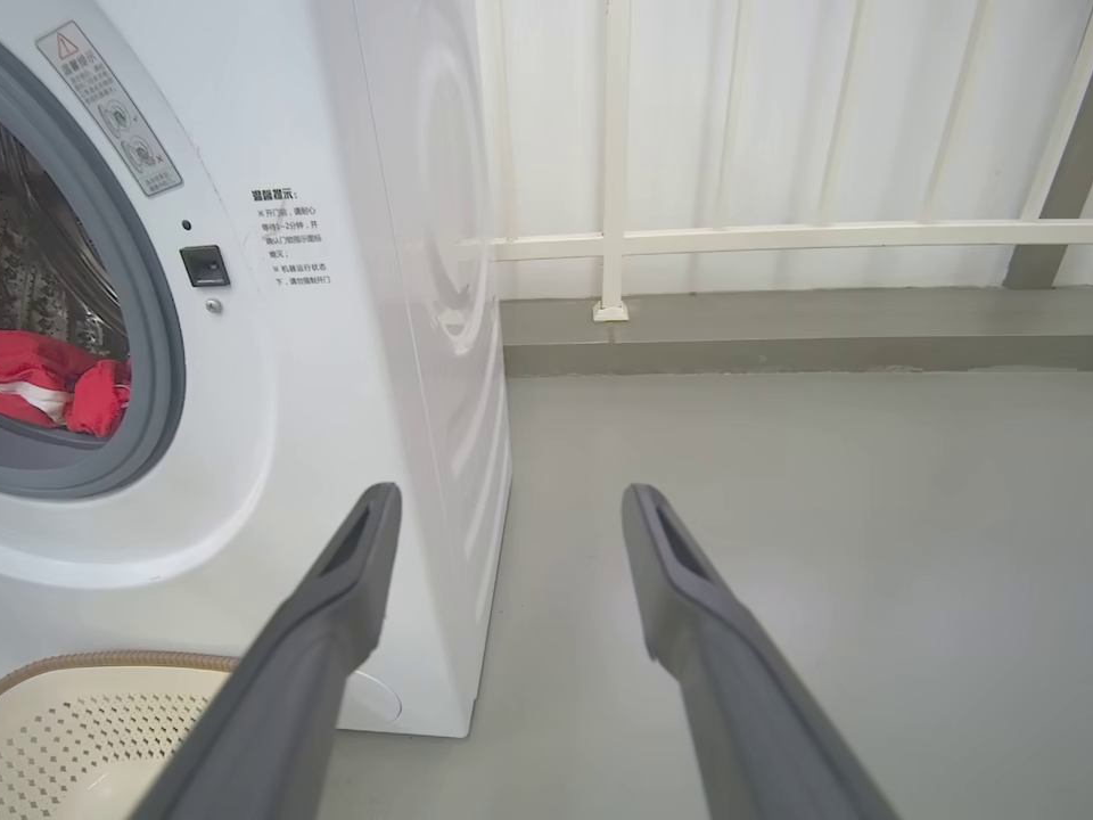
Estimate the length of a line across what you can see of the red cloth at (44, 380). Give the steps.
Real size ≈ 7.6 cm
Endpoints: (32, 423), (56, 339)
Size in pixels = √((56 - 32)² + (423 - 339)²) = 87 px
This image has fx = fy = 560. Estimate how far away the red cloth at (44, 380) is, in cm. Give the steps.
Distance from the camera = focal length × real size / size in pixels = 560 × 7.6 / 87 = 48.9 cm
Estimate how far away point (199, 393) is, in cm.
36.4
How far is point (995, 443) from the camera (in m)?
0.887
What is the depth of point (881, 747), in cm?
52.2
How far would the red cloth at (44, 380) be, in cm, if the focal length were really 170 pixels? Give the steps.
Distance from the camera = focal length × real size / size in pixels = 170 × 7.6 / 87 = 14.9 cm
